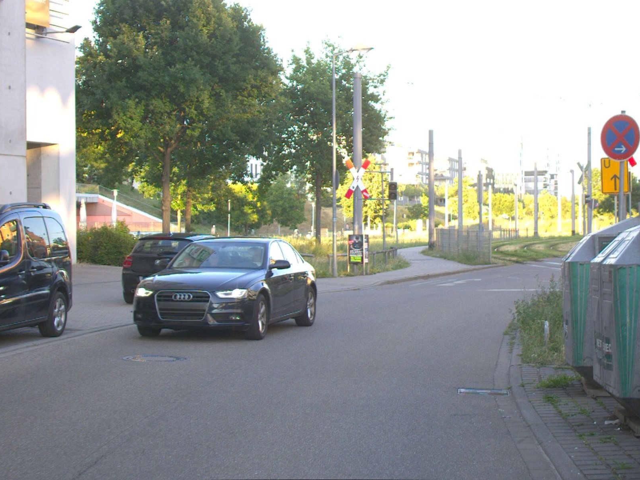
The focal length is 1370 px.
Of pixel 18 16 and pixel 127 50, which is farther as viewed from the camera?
pixel 127 50

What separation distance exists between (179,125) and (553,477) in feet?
134

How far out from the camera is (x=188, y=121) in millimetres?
49114

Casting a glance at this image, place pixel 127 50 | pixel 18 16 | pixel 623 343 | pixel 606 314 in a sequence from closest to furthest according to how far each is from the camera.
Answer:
pixel 623 343, pixel 606 314, pixel 18 16, pixel 127 50

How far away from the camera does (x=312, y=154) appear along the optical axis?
62218mm

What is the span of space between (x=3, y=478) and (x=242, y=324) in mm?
10846

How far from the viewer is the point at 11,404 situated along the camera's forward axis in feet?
38.2

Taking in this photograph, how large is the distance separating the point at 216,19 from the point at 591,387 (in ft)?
123

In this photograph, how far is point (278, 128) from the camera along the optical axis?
60305 millimetres

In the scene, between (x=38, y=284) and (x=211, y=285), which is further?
(x=211, y=285)

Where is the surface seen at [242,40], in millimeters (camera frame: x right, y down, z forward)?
(-2807, -7186, 49691)

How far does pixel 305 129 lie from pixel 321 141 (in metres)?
2.13

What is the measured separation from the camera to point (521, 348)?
17724mm

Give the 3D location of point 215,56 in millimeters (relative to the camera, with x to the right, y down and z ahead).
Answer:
(-3748, -6519, 48994)

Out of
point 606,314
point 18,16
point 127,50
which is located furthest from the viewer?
point 127,50

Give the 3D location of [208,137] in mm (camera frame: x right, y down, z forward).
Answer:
(-4361, -3988, 53564)

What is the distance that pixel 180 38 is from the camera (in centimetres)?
4892

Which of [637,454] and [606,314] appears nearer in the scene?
[637,454]

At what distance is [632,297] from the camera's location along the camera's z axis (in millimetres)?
9869

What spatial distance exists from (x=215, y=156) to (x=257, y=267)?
33.7 meters

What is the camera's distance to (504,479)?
8.49 m

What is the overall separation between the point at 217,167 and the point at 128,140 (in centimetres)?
445

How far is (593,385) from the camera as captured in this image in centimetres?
1343
